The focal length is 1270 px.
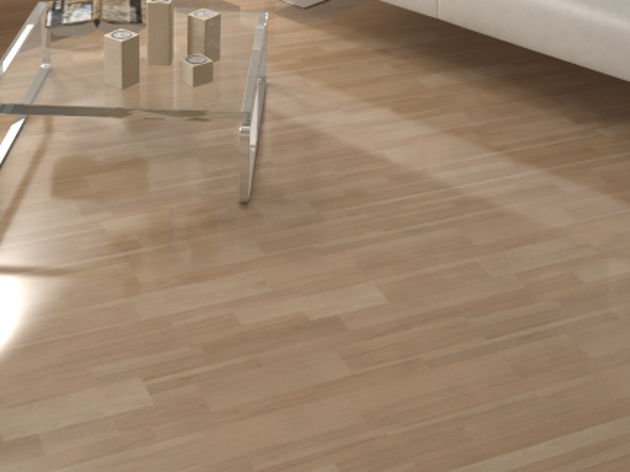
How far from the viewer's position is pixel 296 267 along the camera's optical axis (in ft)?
10.2

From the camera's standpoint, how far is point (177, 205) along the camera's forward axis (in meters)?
3.33

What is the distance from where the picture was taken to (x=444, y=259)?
124 inches

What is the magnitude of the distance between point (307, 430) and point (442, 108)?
1.54 meters

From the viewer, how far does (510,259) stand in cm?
316

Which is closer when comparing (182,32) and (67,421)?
(67,421)

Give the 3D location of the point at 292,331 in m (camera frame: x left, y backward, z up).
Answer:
(0.05, -2.88, -0.20)

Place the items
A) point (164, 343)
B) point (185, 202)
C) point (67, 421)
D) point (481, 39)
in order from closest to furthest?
point (67, 421) < point (164, 343) < point (185, 202) < point (481, 39)

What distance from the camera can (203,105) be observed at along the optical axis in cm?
327

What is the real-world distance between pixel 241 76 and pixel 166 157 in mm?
321

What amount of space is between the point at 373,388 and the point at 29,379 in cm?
70

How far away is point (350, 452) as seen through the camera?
2554mm

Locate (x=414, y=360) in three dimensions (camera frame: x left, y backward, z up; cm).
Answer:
(-21, -280, -26)

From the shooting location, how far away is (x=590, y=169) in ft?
11.7

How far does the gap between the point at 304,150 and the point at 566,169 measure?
0.74 metres

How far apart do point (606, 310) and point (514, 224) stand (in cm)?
41

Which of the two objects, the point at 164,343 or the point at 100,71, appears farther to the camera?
the point at 100,71

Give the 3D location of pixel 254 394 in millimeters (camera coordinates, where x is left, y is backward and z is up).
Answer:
(119, -2695, -308)

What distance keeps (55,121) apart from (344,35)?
3.70 ft

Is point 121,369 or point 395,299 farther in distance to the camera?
point 395,299

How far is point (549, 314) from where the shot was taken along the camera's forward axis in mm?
2964

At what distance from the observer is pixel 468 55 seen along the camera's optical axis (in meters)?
4.26

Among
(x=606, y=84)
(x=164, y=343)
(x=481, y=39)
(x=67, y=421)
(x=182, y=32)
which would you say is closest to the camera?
(x=67, y=421)
